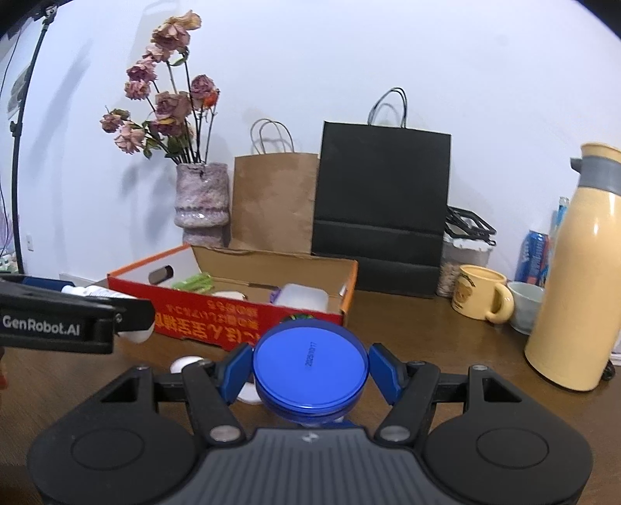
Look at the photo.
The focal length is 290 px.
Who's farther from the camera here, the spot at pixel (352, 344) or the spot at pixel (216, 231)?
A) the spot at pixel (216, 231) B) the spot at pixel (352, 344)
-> A
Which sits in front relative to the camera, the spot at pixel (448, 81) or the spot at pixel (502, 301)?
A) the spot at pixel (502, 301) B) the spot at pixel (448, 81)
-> A
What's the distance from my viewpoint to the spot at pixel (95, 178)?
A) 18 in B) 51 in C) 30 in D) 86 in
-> C
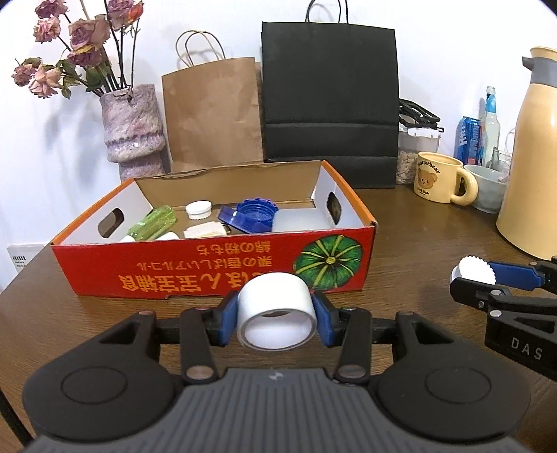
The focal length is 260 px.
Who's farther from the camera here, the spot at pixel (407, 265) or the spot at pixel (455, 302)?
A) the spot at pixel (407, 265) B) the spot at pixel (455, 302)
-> A
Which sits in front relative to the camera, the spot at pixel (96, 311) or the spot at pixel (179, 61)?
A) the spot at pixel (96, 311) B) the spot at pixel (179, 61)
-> A
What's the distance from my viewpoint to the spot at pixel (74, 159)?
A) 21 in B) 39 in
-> A
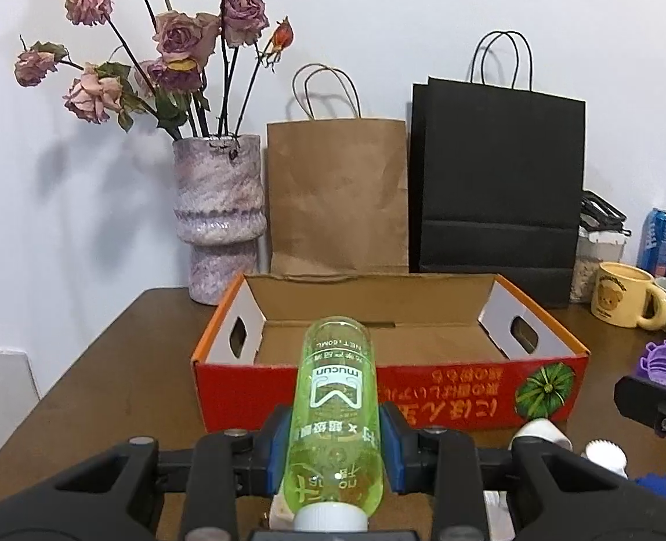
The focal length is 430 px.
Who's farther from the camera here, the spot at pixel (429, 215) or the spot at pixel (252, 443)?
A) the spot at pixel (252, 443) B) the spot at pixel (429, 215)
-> B
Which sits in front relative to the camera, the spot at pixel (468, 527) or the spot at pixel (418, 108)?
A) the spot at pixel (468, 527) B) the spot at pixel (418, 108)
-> A
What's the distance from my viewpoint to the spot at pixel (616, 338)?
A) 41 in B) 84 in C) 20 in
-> C
